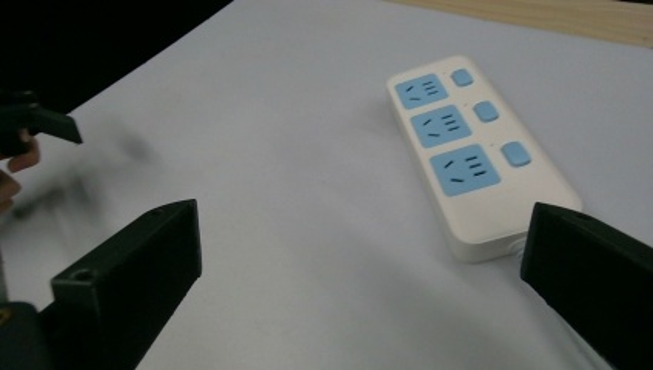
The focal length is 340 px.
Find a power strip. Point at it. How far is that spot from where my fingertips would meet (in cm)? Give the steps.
Where the fingertips would meet: pixel (352, 204), depth ~ 11.2 cm
Power strip: pixel (490, 173), depth ~ 20.4 cm
Ahead = object depth - fingertip depth = 20.4 - 11.2 = 9.2 cm
Right of the fingertips ~ 9.2 cm
Down from the fingertips ~ -1.3 cm
Straight-line distance = sqrt(ahead**2 + right**2 + down**2) = sqrt(9.2**2 + 9.2**2 + (-1.3)**2) = 13.1 cm
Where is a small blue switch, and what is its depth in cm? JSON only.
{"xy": [513, 150], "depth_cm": 20.8}
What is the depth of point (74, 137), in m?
0.30
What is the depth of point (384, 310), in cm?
20.2
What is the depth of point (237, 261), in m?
0.25
